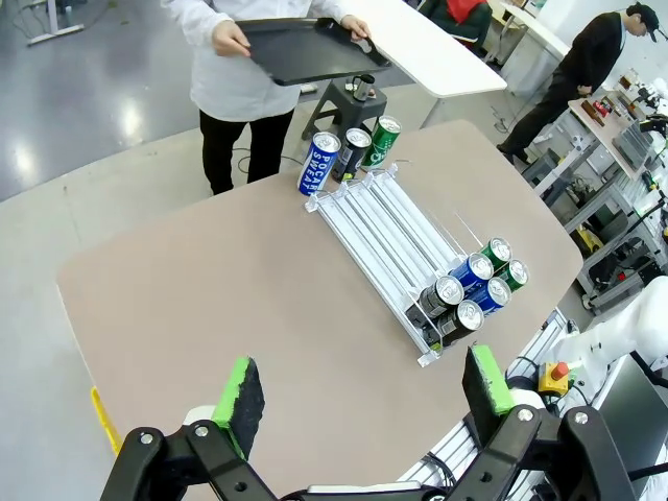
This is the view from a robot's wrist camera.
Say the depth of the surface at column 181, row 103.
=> 2.07 meters
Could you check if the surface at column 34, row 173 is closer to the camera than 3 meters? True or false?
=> true
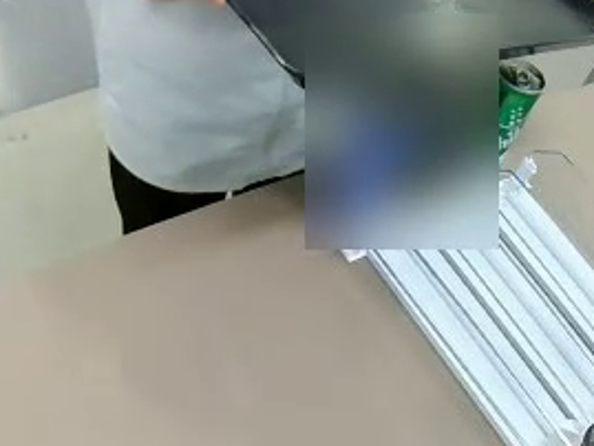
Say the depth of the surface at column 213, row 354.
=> 0.65 meters
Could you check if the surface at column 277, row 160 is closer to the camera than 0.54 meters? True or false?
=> false
